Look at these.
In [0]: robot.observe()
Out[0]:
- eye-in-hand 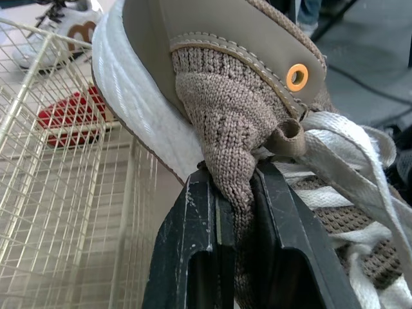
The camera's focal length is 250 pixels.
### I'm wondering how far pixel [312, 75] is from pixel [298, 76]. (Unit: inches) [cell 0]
0.2 inches

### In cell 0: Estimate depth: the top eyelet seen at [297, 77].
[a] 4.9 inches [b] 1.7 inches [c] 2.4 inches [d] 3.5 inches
[d]

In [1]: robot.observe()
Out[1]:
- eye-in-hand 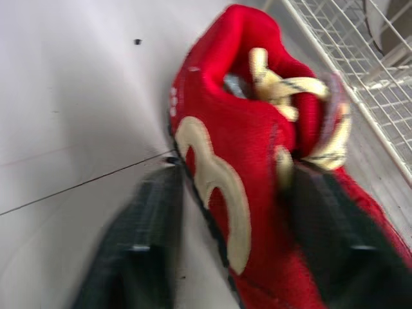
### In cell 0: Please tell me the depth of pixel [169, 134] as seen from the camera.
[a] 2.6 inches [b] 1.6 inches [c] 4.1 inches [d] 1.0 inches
[c]

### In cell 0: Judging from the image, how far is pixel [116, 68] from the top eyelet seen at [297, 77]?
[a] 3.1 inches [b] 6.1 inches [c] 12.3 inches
[a]

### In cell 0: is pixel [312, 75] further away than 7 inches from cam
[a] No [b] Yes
[a]

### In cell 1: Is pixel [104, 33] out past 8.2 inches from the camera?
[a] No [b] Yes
[a]

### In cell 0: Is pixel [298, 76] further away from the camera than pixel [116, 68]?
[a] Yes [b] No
[b]

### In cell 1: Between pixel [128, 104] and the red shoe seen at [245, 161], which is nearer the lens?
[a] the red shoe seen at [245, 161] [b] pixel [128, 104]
[a]

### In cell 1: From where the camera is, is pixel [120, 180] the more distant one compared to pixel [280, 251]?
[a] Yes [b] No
[a]

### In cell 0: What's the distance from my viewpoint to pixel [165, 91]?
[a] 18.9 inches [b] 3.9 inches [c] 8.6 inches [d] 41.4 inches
[b]

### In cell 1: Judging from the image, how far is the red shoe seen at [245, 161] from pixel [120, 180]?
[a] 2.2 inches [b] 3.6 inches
[a]

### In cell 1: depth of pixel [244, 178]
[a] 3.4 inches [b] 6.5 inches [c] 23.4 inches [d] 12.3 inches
[a]

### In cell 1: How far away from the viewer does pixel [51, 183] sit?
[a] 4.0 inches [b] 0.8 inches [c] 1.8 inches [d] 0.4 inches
[a]

